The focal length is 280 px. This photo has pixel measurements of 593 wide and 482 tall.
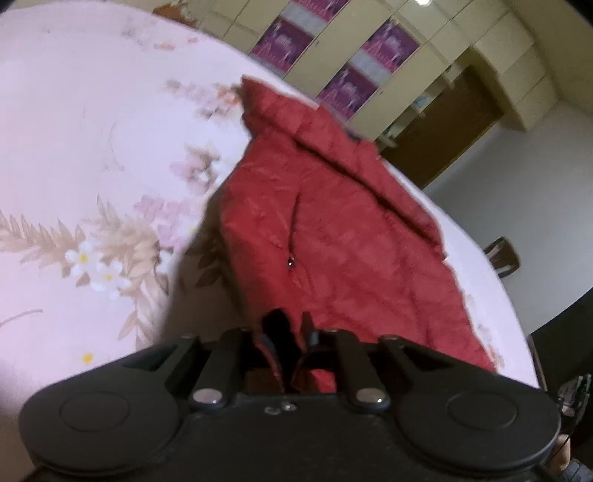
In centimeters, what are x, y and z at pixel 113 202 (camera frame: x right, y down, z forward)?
(-10.2, -2.9, 13.8)

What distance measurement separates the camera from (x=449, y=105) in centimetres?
227.6

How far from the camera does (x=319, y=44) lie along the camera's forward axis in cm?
175.5

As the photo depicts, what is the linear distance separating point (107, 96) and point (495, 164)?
10.738 feet

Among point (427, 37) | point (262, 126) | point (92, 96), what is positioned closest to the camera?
point (92, 96)

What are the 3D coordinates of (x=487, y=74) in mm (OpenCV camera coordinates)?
(1918, -1710, 1720)

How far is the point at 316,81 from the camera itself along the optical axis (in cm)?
200.0

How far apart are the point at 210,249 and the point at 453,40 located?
2.640 meters

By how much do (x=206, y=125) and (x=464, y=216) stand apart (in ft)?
9.744

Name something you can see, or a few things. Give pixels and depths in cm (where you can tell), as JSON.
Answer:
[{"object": "pale pink floral sheet", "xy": [93, 148], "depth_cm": 14.5}, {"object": "red quilted jacket", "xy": [334, 230]}]

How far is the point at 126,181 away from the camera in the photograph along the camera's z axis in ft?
0.497

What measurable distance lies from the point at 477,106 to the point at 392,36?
4.541ft

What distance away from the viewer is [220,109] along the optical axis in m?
0.282

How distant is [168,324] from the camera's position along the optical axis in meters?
0.125

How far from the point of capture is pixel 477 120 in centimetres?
232.1

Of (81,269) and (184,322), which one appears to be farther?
(184,322)

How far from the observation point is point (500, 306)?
0.640m
